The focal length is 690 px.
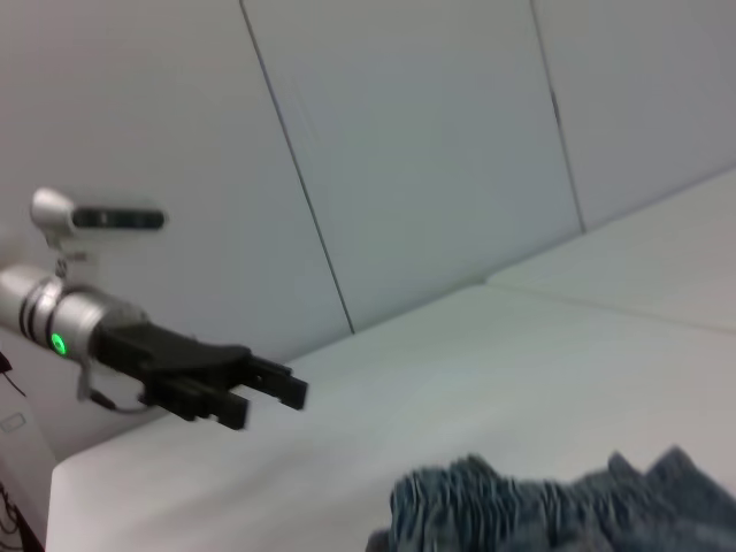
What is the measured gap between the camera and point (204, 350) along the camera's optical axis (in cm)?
49.2

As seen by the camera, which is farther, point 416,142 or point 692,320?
point 416,142

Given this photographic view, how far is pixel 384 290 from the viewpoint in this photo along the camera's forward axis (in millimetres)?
956

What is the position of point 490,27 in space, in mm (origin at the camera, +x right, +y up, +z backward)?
(156, 340, -951)

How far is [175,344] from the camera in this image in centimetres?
49.0

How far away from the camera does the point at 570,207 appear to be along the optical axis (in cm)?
104.8

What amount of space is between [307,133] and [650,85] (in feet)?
1.78

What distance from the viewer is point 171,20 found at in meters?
0.80

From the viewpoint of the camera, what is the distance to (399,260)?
3.144ft

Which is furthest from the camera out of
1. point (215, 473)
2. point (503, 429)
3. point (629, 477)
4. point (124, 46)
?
point (124, 46)

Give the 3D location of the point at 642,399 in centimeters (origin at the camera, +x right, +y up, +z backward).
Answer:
(20.3, -9.3, -53.4)

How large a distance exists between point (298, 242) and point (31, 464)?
1.17 metres

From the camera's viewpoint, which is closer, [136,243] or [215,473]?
[215,473]

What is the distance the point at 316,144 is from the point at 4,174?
356mm

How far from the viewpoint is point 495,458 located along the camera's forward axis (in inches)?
20.40

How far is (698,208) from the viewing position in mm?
995

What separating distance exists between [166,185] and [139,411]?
0.909 ft

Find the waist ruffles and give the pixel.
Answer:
[552, 506]
